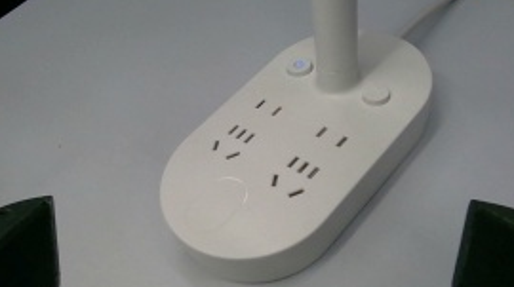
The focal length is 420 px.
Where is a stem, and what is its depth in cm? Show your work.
Position in the image: (332, 16)
Endpoints: (315, 21), (357, 21)
Size in the image = 357 - 315 = 42 px
Actual size ≈ 2.1 cm
Distance = focal length · actual size / size in the image = 420 · 2.1 / 42 = 21.0 cm
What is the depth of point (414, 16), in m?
0.298
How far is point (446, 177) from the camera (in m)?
0.217
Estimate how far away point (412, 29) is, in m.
0.276
